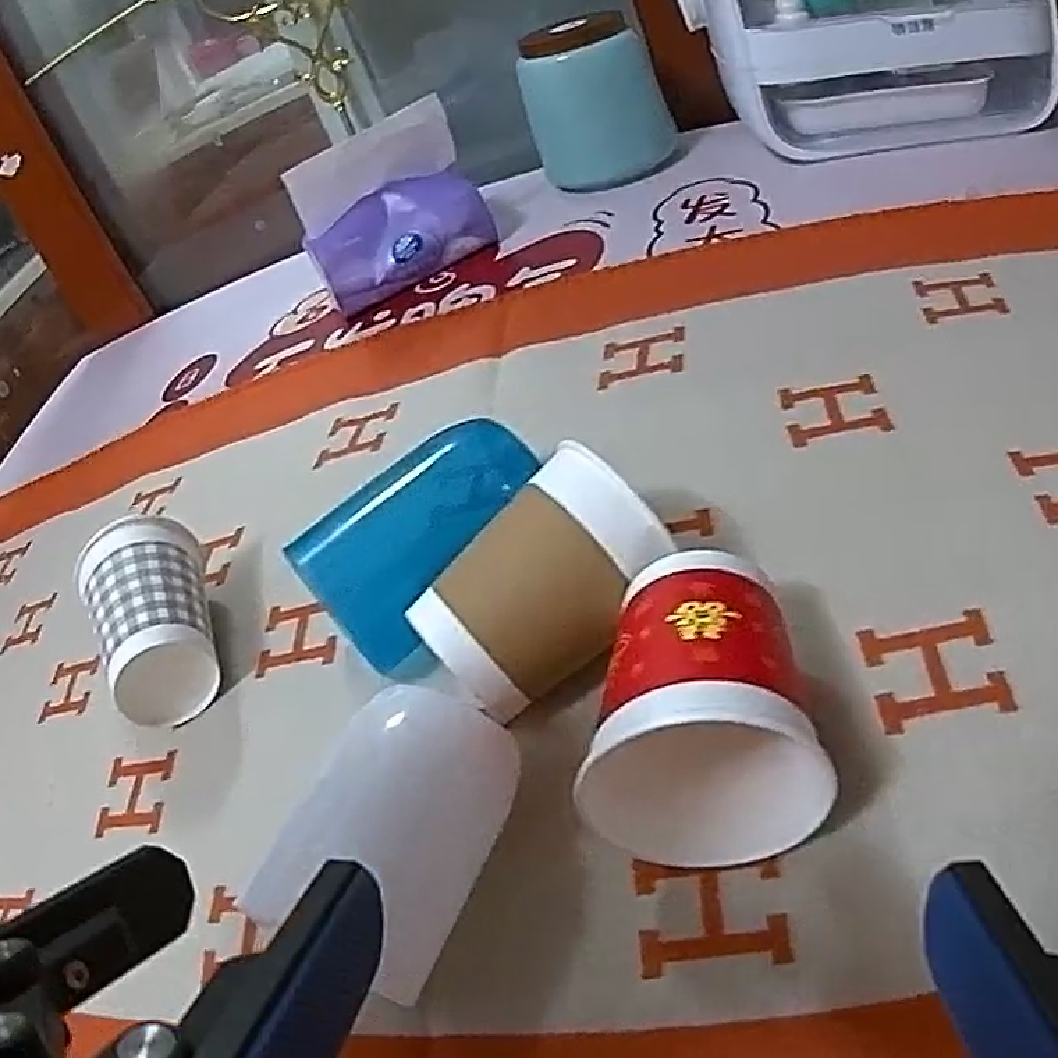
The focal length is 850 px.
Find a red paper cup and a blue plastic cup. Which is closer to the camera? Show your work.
Red paper cup: pixel (707, 767), depth ≈ 23.5 cm
Blue plastic cup: pixel (375, 554), depth ≈ 30.5 cm
Depths: 23.5 < 30.5
Closer: red paper cup
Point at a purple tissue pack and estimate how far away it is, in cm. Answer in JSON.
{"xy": [414, 227], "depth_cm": 55.3}
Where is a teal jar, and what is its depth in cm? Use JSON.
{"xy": [599, 120], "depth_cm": 56.0}
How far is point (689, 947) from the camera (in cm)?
23.9
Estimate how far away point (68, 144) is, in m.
0.615
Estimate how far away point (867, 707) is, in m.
0.274
